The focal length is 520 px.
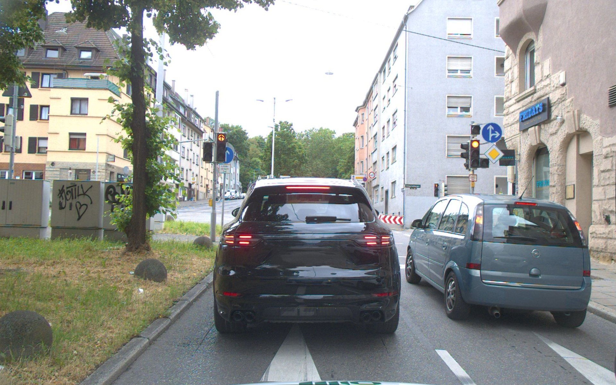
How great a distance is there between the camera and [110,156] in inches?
1825

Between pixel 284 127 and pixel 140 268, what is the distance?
181 ft

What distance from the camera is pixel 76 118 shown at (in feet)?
152

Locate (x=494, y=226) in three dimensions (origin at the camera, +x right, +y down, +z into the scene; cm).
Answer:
(236, 47, 675)

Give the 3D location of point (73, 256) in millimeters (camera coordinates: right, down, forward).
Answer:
(-4253, 1129, 9209)

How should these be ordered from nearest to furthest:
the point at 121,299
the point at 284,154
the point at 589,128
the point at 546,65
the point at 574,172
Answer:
the point at 121,299 → the point at 589,128 → the point at 574,172 → the point at 546,65 → the point at 284,154

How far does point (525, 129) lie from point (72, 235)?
1337 cm

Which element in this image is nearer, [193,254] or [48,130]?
[193,254]

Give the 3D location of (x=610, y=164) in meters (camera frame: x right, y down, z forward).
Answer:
(6.78, -0.54, 11.81)

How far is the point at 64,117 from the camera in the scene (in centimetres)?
4632

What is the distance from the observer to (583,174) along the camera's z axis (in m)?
13.5

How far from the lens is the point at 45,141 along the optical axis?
49.6 meters

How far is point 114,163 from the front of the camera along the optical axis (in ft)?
157

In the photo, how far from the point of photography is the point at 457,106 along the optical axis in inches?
1439

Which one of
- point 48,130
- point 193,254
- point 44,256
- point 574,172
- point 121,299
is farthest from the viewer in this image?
point 48,130

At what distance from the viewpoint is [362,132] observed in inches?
2557

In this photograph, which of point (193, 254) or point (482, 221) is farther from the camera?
point (193, 254)

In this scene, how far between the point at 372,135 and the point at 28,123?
33.8 m

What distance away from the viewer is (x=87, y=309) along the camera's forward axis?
5.65m

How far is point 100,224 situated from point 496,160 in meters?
11.1

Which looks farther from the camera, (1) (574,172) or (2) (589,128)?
(1) (574,172)

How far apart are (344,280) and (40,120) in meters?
52.4

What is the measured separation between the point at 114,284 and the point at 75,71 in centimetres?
4862
